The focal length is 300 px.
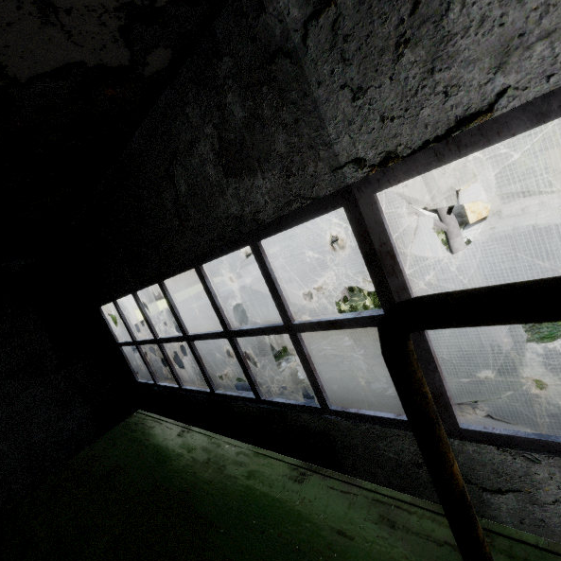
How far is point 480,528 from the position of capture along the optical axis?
4.51 ft

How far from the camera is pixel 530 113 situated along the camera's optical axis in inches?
66.5

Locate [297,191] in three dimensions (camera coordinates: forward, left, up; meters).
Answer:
(2.80, -0.16, 0.83)

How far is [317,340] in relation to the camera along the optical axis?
13277 mm

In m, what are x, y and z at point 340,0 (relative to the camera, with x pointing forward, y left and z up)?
(2.00, -0.40, 1.90)

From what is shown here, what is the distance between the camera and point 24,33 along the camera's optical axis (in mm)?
2044

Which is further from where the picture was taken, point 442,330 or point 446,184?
point 446,184

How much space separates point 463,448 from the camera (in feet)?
9.19

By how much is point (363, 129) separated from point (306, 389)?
6403mm

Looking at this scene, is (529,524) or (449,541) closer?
(449,541)

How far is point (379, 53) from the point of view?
198 cm

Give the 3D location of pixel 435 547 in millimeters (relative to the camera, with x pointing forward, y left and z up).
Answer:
(1766, -884, -1518)

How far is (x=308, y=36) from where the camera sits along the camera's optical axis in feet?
7.24

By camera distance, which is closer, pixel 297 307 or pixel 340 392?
pixel 340 392

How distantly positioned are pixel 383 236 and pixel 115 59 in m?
2.78

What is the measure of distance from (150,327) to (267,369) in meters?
7.05

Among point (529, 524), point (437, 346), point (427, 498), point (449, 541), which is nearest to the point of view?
point (449, 541)

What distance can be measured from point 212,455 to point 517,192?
28.6 metres

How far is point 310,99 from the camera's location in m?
2.39

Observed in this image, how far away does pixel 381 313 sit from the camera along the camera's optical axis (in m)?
2.83

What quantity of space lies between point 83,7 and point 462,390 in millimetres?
8455

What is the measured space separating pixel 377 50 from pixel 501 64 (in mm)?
751

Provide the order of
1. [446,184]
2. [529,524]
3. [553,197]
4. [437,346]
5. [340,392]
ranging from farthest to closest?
[446,184], [553,197], [437,346], [340,392], [529,524]
